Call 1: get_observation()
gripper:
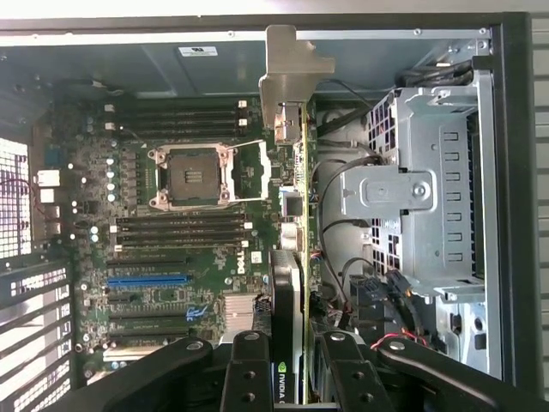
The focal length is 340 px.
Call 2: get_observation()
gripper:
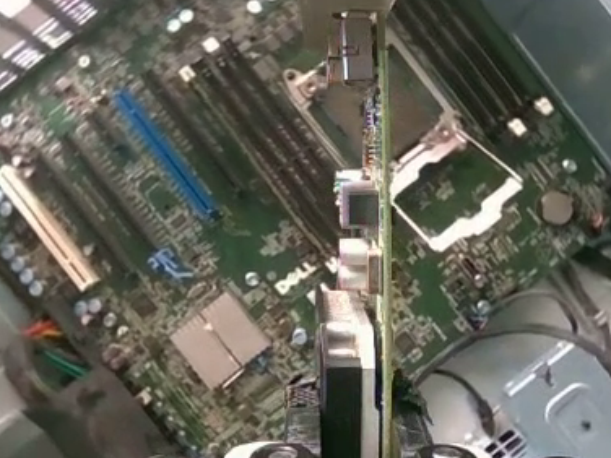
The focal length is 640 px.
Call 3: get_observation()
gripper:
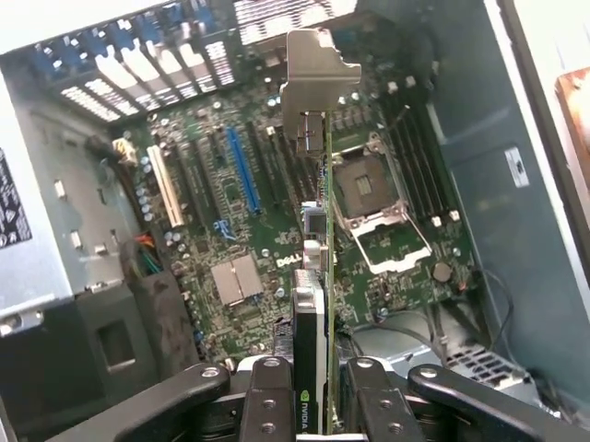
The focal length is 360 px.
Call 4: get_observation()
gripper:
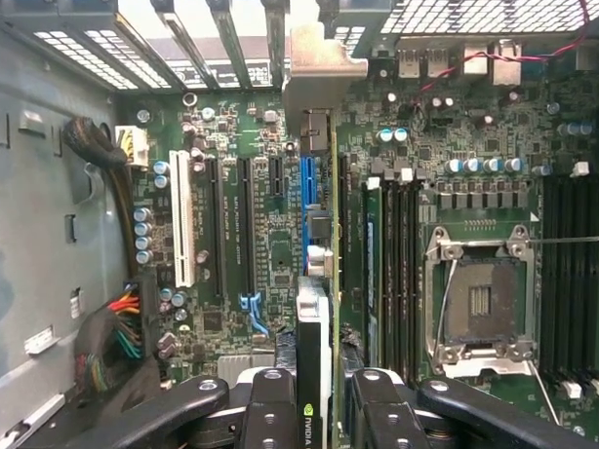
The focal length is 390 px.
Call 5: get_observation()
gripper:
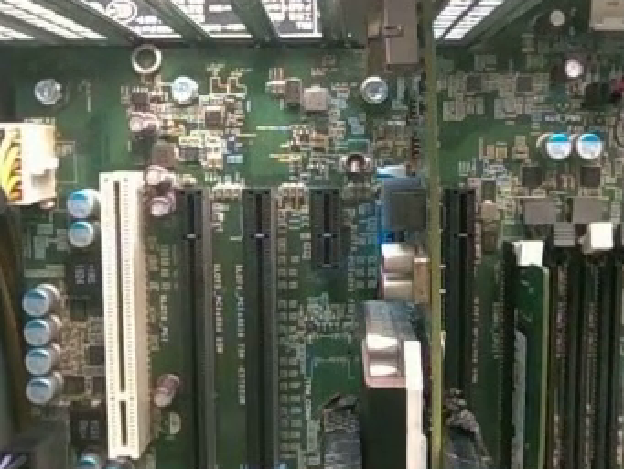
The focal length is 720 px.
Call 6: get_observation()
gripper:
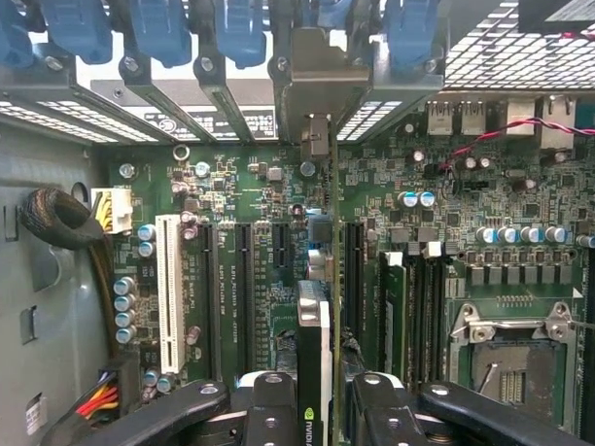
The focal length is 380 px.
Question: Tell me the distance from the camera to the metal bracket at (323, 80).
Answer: 10.8 centimeters.

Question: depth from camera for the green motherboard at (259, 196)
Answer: 21.5 centimeters.

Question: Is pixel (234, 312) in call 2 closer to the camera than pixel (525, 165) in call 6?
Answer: No.

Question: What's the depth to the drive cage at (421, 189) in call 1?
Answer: 31.6 centimeters.

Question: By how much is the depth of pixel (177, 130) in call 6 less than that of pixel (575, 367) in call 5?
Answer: 4.3 centimeters.

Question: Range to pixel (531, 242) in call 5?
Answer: 20.5 centimeters.

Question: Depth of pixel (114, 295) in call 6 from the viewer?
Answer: 21.3 centimeters.

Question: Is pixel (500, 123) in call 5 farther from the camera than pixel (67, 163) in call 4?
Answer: Yes.

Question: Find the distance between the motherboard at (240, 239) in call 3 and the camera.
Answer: 38.4 centimeters.

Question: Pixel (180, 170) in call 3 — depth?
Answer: 37.7 centimeters.

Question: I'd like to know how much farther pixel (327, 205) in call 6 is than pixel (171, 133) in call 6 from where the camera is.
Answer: 2.9 centimeters.

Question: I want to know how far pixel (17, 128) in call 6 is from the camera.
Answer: 15.0 centimeters.

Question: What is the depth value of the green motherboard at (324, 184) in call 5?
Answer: 22.5 centimeters.

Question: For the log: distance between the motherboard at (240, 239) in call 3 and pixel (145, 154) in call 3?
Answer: 13.5 centimeters.

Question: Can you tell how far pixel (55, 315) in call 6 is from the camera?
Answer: 17.3 centimeters.

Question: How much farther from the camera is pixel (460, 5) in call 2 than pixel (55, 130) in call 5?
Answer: 15.7 centimeters.

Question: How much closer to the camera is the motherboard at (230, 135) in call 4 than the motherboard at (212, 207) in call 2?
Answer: 12.8 centimeters.

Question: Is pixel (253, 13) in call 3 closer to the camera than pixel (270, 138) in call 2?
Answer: Yes.

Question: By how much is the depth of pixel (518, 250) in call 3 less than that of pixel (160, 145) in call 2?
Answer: 6.7 centimeters.

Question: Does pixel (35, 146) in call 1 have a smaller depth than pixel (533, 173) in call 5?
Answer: No.

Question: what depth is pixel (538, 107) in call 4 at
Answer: 25.6 centimeters.

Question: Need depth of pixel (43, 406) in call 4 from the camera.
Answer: 16.4 centimeters.

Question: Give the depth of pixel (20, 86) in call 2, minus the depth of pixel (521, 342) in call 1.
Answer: 13.8 centimeters.

